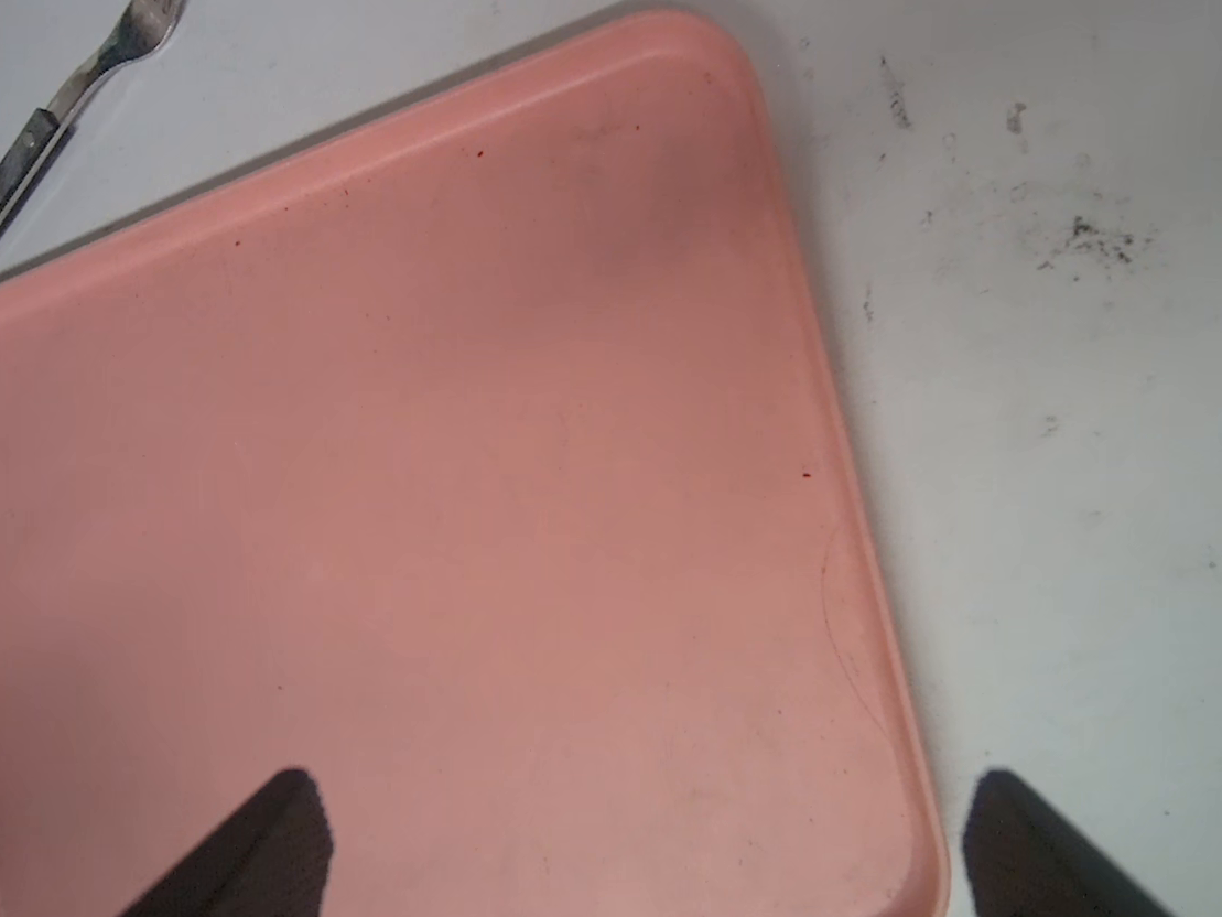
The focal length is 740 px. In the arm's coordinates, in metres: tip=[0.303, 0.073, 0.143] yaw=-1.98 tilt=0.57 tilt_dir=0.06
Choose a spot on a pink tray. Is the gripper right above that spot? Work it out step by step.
Pink tray: at (379, 488)
Going straight down, the gripper lands at: (768, 589)
Error right in the picture ~ -0.134 m
Error up in the picture ~ 0.023 m
Picture right, in the arm's axes = (cos(yaw), sin(yaw)) = (cos(-1.98), sin(-1.98)) = (-0.398, -0.917)
Picture up, in the arm's axes = (-sin(yaw), cos(yaw)) = (0.917, -0.398)
Move = error right * picture right + error up * picture up = -0.134 * (-0.398, -0.917) + 0.023 * (0.917, -0.398) = (0.074, 0.114) m
Target = tip + move = (0.303, 0.073) + (0.074, 0.114) = (0.377, 0.187) m
Distance to move = sqrt(0.074**2 + 0.114**2) = 0.136 m
Lined up (within 0.02 m)? 0.136 >= 0.02, so no
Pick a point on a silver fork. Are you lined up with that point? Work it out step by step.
Silver fork: at (151, 11)
Going straight down, the gripper lands at: (768, 589)
Error right in the picture ~ -0.241 m
Error up in the picture ~ 0.194 m
Picture right, in the arm's axes = (cos(yaw), sin(yaw)) = (cos(-1.98), sin(-1.98)) = (-0.398, -0.917)
Picture up, in the arm's axes = (-sin(yaw), cos(yaw)) = (0.917, -0.398)
Move = error right * picture right + error up * picture up = -0.241 * (-0.398, -0.917) + 0.194 * (0.917, -0.398) = (0.274, 0.144) m
Target = tip + move = (0.303, 0.073) + (0.274, 0.144) = (0.577, 0.217) m
Distance to move = sqrt(0.274**2 + 0.144**2) = 0.310 m
Lined up (within 0.02 m)? 0.310 >= 0.02, so no
